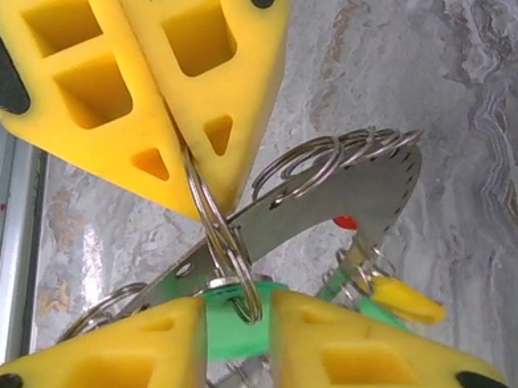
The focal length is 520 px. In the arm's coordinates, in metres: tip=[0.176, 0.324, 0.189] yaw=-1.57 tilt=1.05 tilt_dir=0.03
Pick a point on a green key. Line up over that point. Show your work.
Green key: pixel (232, 325)
Where the gripper would land: (245, 341)
Offset right in the picture ≈ -0.003 m
Offset up in the picture ≈ 0.004 m
Picture right, in the arm's axes = (cos(yaw), sin(yaw)) = (cos(-1.57), sin(-1.57)) = (0.001, -1.000)
Picture up, in the arm's axes = (-sin(yaw), cos(yaw)) = (1.000, 0.001)
Move = offset right × picture right + offset up × picture up = -0.003 × (0.001, -1.000) + 0.004 × (1.000, 0.001) = (0.004, 0.003) m
Goal = tip + move = (0.176, 0.324) + (0.004, 0.003) = (0.180, 0.327) m
Distance to move = √(0.004² + 0.003²) = 0.005 m
Already lined up (within 0.02 m)? 0.005 < 0.02, so yes
